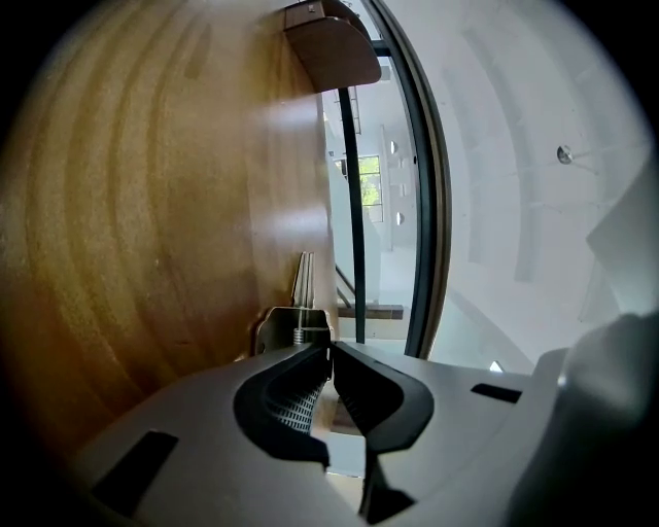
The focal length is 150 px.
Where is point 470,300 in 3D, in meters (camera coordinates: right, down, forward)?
(1.803, 0.444, 1.583)

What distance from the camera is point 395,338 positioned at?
306.7cm

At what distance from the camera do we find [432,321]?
1.295ft

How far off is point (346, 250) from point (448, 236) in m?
1.630

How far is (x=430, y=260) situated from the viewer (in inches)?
14.25

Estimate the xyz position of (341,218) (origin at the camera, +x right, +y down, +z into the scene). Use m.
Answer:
(0.140, -0.573, 1.850)

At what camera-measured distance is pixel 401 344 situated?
3.030m

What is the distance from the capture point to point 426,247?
1.180 ft

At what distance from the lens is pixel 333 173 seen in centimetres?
170.1

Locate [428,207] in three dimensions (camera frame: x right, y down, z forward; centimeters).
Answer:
(24.4, -14.4, 33.3)

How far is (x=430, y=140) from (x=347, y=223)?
5.266ft

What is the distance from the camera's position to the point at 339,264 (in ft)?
6.558

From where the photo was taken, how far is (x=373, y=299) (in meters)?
2.059

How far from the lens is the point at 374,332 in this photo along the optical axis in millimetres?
3176

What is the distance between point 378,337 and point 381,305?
1.630 meters
